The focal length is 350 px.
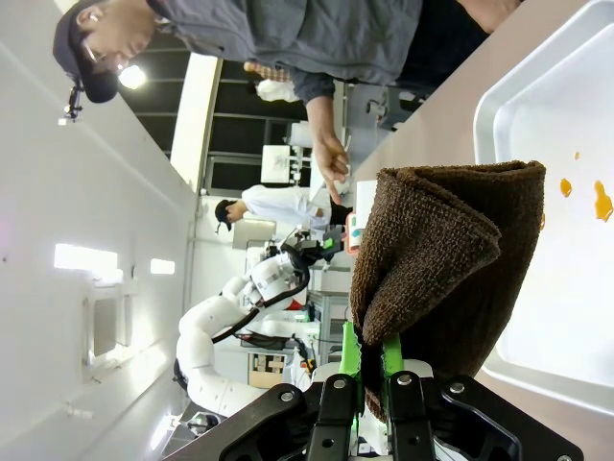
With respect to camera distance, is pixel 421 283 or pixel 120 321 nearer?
pixel 421 283

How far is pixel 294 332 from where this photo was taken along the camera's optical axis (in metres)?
2.36

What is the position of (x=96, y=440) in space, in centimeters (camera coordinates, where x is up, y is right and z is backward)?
(-164.8, -170.1, -221.5)

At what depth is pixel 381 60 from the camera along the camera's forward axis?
645mm

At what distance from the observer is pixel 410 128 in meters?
0.71

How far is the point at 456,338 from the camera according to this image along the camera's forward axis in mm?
140

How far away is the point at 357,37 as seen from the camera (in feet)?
1.94

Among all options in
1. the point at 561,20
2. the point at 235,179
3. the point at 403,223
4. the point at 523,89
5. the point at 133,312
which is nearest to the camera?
the point at 403,223

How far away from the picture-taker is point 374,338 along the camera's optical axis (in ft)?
0.42

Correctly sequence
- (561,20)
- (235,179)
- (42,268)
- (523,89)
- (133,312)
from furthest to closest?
(235,179), (133,312), (42,268), (523,89), (561,20)

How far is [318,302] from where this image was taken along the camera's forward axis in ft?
8.21

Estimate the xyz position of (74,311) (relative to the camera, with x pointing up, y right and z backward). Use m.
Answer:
(-0.519, -1.676, -2.172)

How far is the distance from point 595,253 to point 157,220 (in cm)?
437.2

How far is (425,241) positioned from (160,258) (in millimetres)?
4507

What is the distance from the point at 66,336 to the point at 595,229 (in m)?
2.74

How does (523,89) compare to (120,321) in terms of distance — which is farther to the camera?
(120,321)

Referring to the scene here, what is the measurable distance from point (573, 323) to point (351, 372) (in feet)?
0.93

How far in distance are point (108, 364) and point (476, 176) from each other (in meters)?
3.32

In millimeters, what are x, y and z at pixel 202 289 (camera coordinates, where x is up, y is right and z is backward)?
(-799, -1635, -5599)

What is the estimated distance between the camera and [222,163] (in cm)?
569.1

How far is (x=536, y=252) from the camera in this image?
32.4cm

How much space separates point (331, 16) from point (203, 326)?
2.794ft

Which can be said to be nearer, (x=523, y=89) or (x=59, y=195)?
(x=523, y=89)
